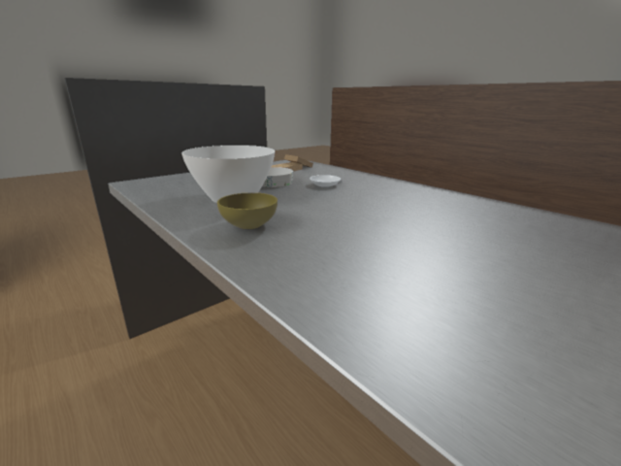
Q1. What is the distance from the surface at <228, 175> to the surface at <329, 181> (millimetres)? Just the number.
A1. 343

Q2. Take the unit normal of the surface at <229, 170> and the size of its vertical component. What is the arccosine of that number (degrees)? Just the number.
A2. 72

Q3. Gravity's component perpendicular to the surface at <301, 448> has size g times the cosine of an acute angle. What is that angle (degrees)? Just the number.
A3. 0

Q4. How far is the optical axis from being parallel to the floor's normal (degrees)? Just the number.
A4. 68

